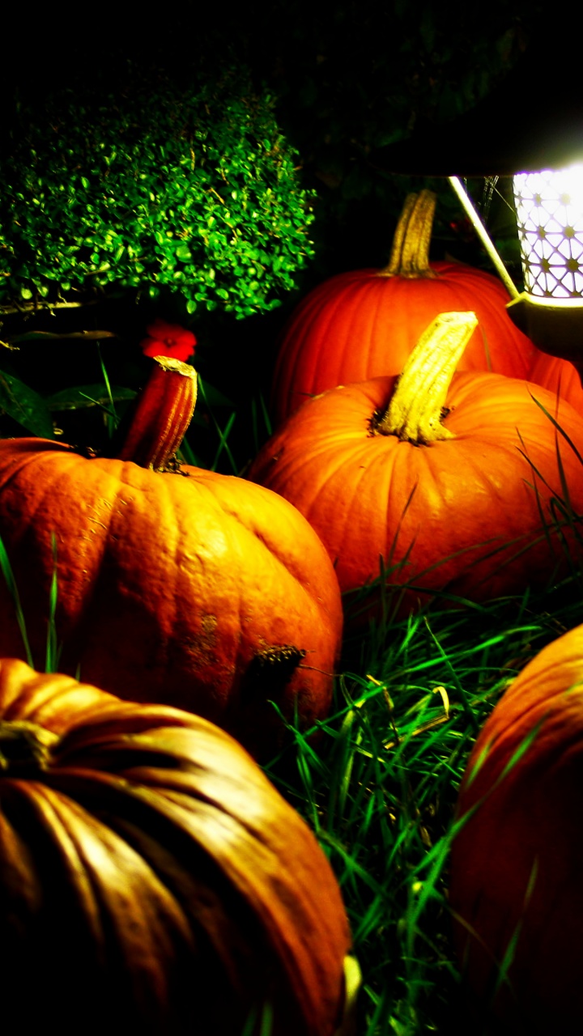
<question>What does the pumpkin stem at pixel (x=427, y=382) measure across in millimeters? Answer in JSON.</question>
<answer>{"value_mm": 38}</answer>
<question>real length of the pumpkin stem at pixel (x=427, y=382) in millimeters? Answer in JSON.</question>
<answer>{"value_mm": 106}</answer>
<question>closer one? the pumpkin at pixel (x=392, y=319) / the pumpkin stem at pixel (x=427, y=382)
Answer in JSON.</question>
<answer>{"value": "pumpkin stem"}</answer>
